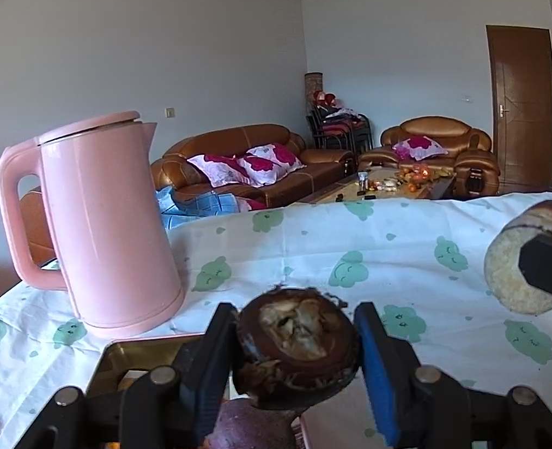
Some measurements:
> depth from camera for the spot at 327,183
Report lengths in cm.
It's 312.0 centimetres away.
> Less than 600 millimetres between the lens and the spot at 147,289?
yes
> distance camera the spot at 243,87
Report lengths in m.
I'd say 3.491 metres.
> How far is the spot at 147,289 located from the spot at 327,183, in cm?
Estimated: 288.9 centimetres.
